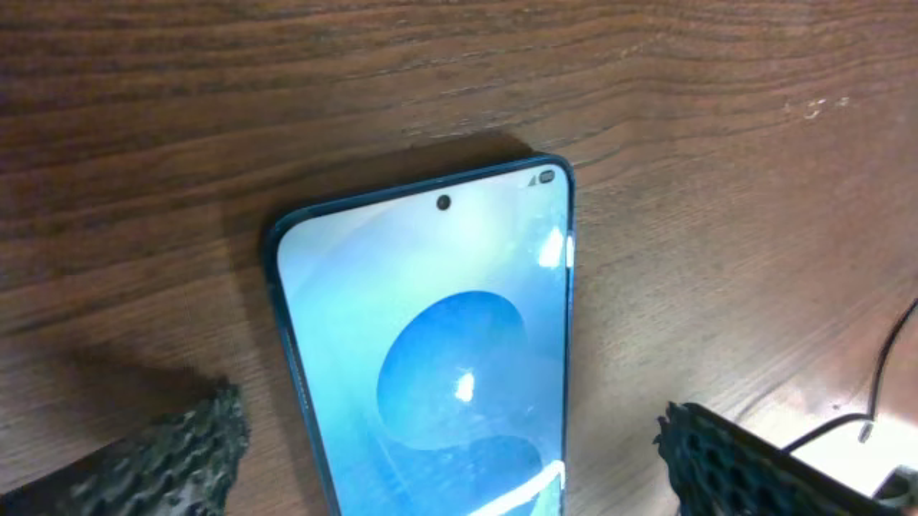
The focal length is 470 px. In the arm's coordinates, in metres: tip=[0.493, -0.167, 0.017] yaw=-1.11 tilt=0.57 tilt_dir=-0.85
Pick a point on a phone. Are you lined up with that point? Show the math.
Phone: at (419, 270)
Going straight down, the gripper lands at: (411, 377)
Gap right in the picture ≈ 0.002 m
Gap up in the picture ≈ 0.027 m
Picture right, in the arm's axes = (cos(yaw), sin(yaw)) = (cos(-1.11), sin(-1.11)) = (0.445, -0.896)
Picture up, in the arm's axes = (-sin(yaw), cos(yaw)) = (0.896, 0.445)
Move = gap right × picture right + gap up × picture up = 0.002 × (0.445, -0.896) + 0.027 × (0.896, 0.445) = (0.025, 0.010) m
Goal = tip + move = (0.493, -0.167) + (0.025, 0.010) = (0.518, -0.157) m
Distance to move = √(0.025² + 0.010²) = 0.027 m
Lined up (within 0.02 m)? 0.027 ≥ 0.02, so no
